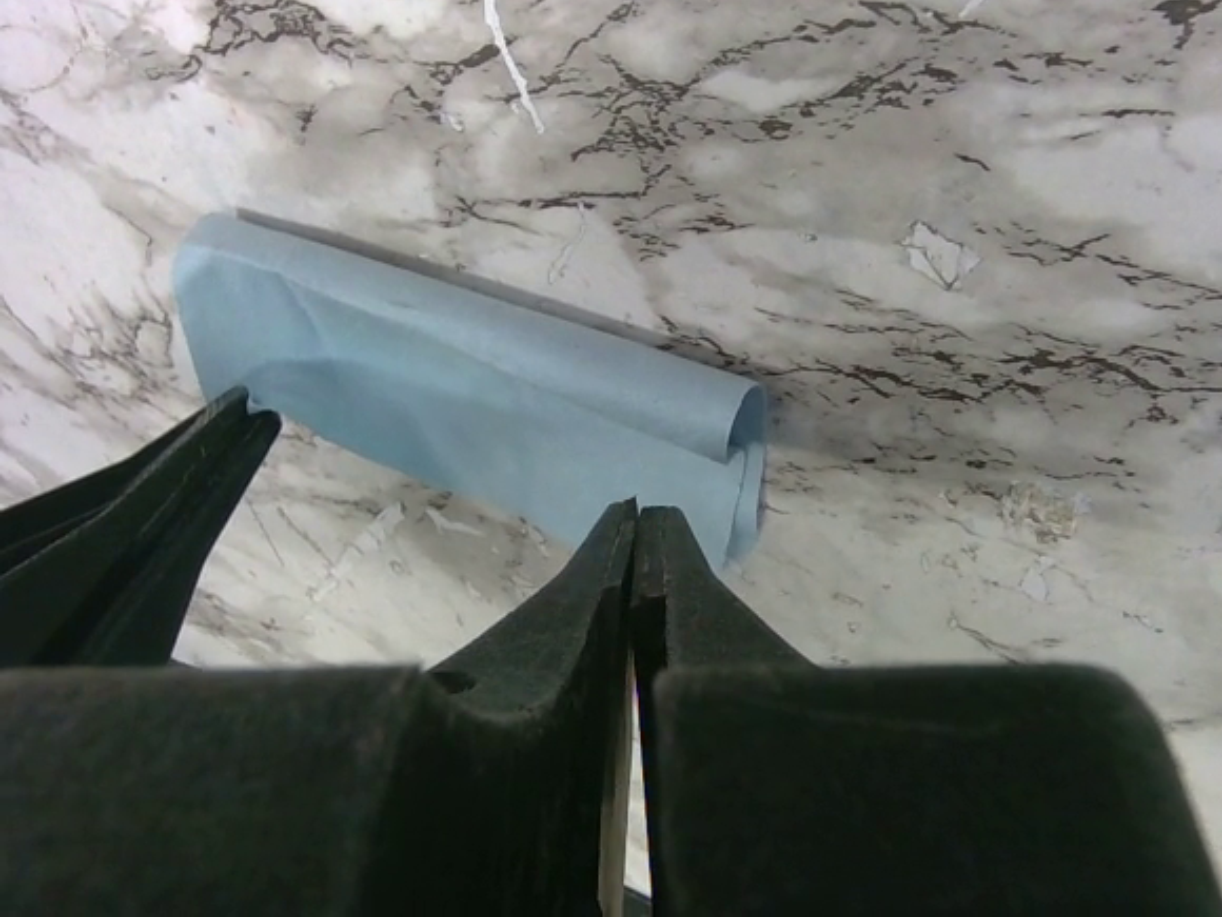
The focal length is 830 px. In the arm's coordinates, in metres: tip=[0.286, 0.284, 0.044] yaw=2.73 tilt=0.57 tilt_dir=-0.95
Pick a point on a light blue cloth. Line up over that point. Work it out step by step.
Light blue cloth: pixel (540, 416)
Spot straight below the gripper: (693, 454)
Offset right in the image ≈ -0.038 m
Offset up in the image ≈ -0.003 m
Image right, in the arm's axes = (cos(yaw), sin(yaw)) = (cos(2.73), sin(2.73)) = (-0.916, 0.400)
Image up, in the arm's axes = (-sin(yaw), cos(yaw)) = (-0.400, -0.916)
Move = offset right × image right + offset up × image up = -0.038 × (-0.916, 0.400) + (-0.003) × (-0.400, -0.916) = (0.036, -0.012) m
New position = tip + move = (0.286, 0.284) + (0.036, -0.012) = (0.322, 0.272) m
Length of the move = √(0.036² + (-0.012)²) = 0.038 m
Lined up to begin with (within 0.02 m)? 0.038 ≥ 0.02, so no
